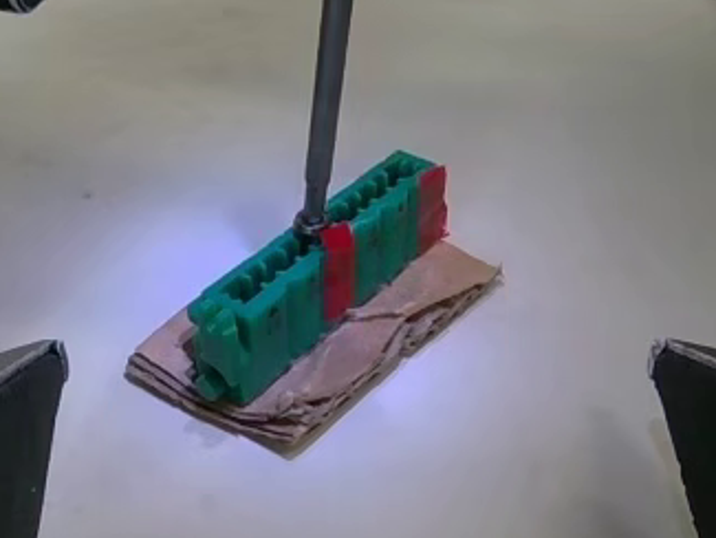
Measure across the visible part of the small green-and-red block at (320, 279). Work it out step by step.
True size ≈ 1.4 cm
Edges: (282, 235), (347, 310)
Size in pixels = √((347 − 282)² + (310 − 235)²) = 99 px
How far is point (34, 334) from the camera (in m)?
0.12
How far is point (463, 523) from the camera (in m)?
0.11
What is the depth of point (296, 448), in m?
0.11
